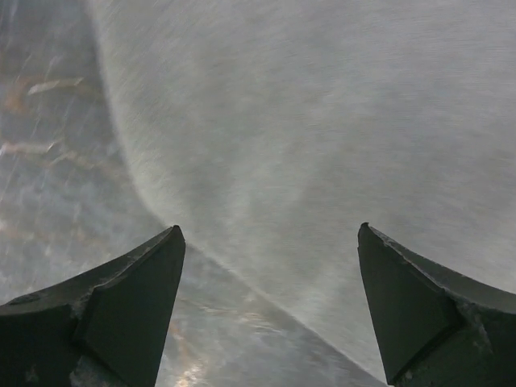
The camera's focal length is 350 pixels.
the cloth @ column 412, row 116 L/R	Right.
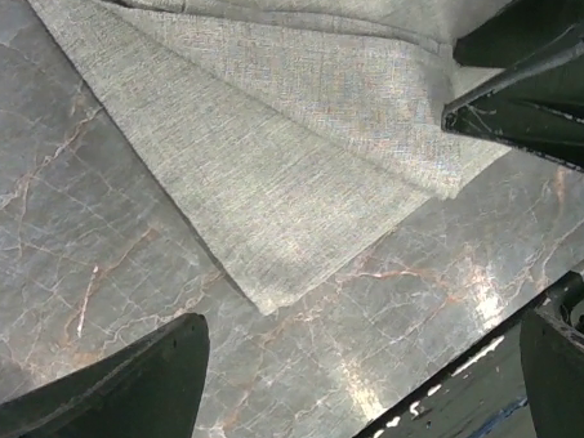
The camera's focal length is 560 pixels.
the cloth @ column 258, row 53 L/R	Left.
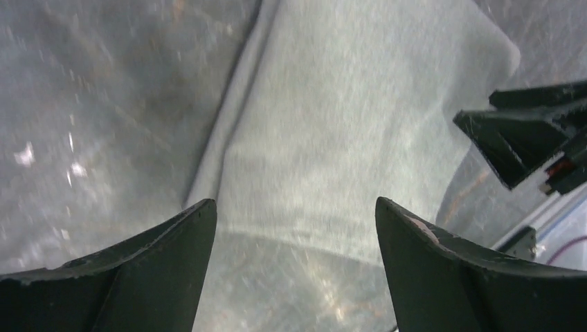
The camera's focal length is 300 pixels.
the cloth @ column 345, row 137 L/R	Right.
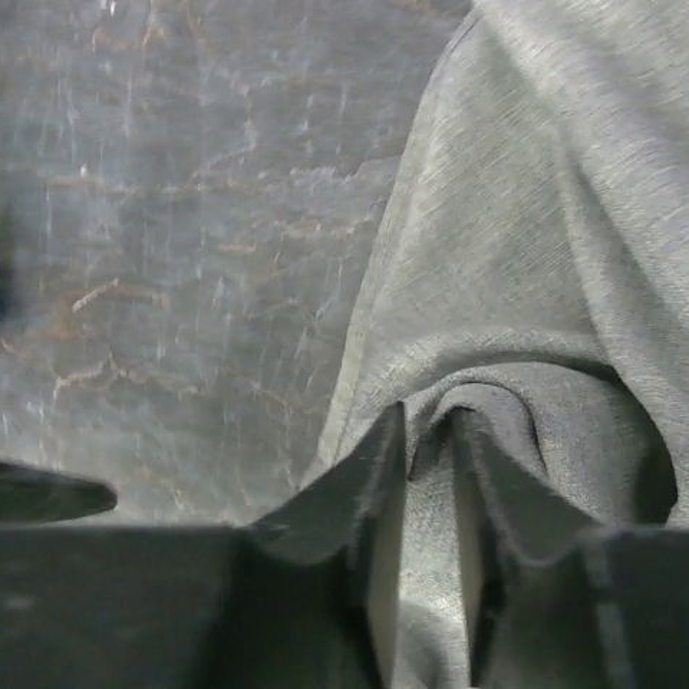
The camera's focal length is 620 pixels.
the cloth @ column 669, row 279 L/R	Right.
